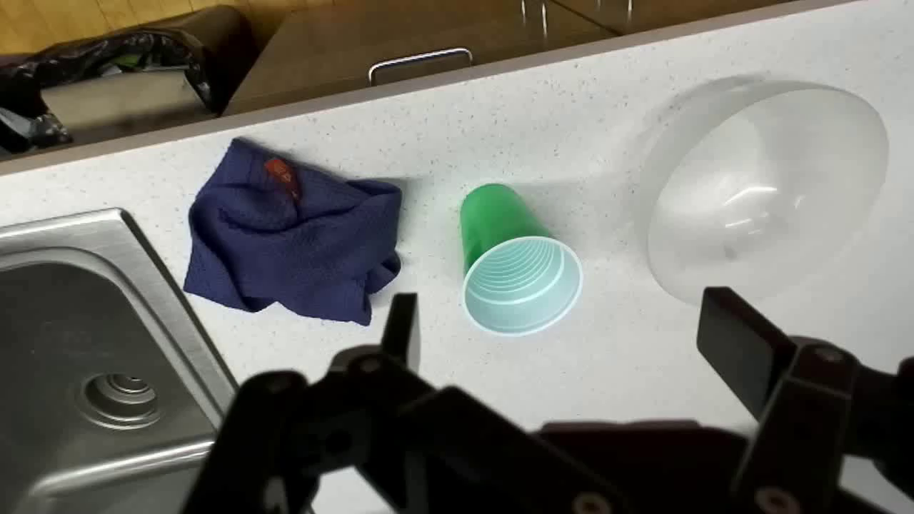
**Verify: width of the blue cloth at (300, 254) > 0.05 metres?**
Yes

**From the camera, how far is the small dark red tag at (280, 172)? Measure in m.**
Around 0.398 metres

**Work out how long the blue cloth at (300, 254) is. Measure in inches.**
Around 6.9 inches

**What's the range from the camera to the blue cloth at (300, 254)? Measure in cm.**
Around 41.0 centimetres

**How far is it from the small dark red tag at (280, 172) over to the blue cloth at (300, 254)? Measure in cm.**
Around 6.5 centimetres

